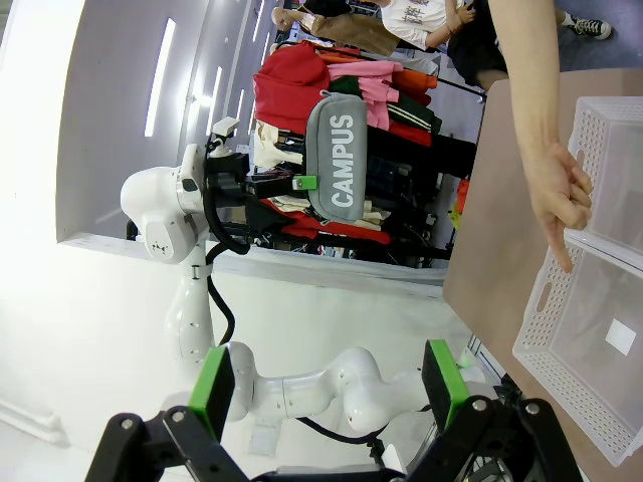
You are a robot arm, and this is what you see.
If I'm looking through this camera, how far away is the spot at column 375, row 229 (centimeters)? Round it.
194 cm

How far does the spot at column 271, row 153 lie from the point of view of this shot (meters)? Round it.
1.83 m

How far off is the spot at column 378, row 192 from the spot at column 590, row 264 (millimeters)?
1442 mm

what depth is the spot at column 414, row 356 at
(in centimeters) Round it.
204 cm

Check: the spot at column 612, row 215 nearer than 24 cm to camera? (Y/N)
N

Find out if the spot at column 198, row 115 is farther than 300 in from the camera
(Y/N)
N

